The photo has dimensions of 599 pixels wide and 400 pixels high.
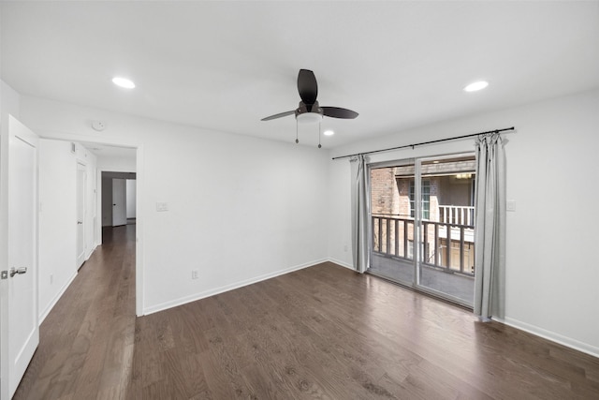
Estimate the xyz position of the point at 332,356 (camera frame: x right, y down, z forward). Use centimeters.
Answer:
(31, 145, 205)

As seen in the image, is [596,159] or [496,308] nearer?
[596,159]

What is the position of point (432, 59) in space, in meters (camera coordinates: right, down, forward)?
(0.96, -1.01, 1.59)

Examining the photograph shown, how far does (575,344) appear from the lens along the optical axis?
2.15m

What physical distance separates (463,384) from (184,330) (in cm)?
266

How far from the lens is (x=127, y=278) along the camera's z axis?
3.84 meters

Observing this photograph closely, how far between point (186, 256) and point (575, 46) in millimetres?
4148

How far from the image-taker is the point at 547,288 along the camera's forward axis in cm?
231

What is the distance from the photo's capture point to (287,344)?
2.22 m

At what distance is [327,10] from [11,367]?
10.3 ft

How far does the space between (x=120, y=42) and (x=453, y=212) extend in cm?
449

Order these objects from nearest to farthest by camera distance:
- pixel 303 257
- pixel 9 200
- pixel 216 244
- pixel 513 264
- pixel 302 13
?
pixel 302 13
pixel 9 200
pixel 513 264
pixel 216 244
pixel 303 257

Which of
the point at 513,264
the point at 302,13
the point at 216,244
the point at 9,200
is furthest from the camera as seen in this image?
the point at 216,244

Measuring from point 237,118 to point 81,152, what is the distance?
3.98 m

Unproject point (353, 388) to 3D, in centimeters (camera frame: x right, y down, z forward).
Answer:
(42, 145, 171)

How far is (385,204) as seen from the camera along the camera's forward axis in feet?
15.1

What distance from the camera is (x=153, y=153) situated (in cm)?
282

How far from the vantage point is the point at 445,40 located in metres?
1.39

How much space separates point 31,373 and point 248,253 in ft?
7.80

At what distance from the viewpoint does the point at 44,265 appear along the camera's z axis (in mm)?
2803

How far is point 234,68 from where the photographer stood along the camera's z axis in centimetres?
170

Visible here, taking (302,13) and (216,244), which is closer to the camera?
(302,13)

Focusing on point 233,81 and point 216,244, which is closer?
point 233,81
